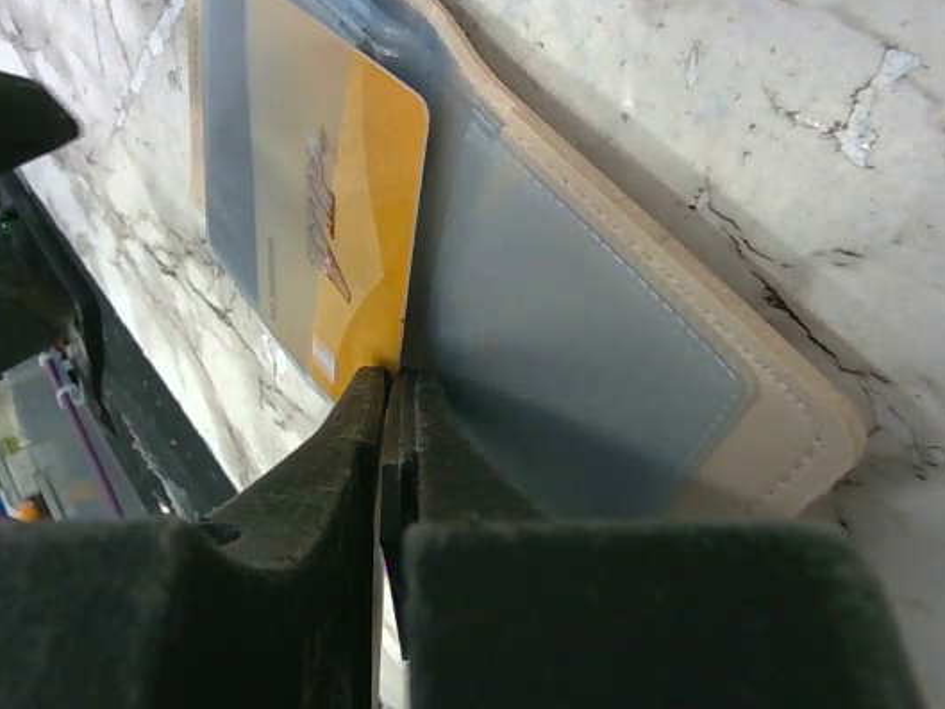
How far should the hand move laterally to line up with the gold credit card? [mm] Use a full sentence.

To be in line with the gold credit card, the fingertips should slide 11 mm left.

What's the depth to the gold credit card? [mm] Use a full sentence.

Relative to the camera, the gold credit card sits at a depth of 143 mm.

